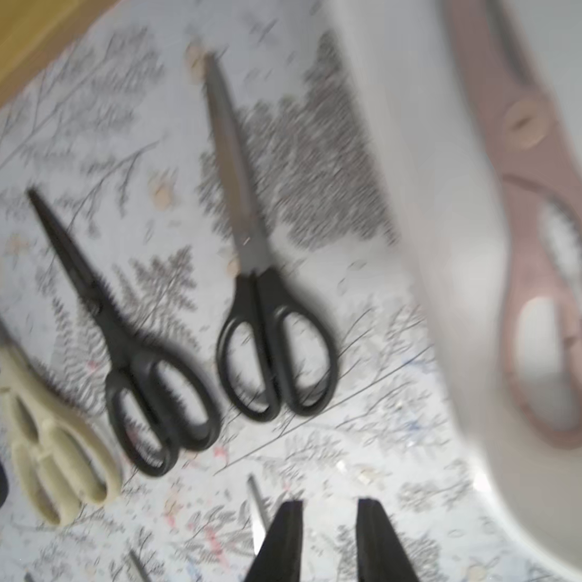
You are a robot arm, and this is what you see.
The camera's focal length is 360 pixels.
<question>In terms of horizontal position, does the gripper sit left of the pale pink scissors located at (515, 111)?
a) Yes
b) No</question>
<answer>a</answer>
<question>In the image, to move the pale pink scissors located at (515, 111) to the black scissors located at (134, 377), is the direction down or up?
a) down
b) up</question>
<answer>a</answer>
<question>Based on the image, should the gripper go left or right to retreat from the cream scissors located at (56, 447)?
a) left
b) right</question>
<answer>b</answer>
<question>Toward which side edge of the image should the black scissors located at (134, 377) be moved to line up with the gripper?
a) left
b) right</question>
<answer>b</answer>
